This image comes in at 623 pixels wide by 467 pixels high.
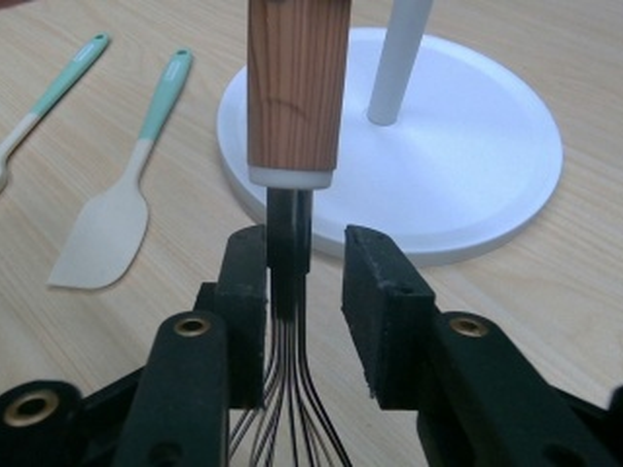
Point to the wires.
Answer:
[277, 388]

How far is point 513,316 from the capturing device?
209 millimetres

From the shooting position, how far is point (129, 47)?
327 mm

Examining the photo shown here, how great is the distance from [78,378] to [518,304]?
0.206 metres

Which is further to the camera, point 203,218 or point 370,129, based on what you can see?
point 370,129

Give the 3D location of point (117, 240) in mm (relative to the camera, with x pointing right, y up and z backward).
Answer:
(-105, -4, -219)

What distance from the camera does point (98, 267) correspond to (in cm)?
20.8

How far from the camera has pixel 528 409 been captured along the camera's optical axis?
5.5cm

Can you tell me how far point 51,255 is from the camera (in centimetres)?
21.1

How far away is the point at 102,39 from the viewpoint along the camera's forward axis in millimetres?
323

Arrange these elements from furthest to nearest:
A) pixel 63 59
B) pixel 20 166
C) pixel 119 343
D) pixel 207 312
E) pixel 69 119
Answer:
1. pixel 63 59
2. pixel 69 119
3. pixel 20 166
4. pixel 119 343
5. pixel 207 312

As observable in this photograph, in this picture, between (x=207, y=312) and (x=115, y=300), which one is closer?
(x=207, y=312)

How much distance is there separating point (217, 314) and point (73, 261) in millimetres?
173

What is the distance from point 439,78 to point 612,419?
27.4cm

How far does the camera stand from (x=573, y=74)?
0.328 m

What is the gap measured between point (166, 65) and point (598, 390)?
320 mm

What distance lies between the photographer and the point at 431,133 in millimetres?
267

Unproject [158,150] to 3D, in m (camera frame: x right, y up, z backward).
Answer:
(-0.097, 0.053, -0.261)
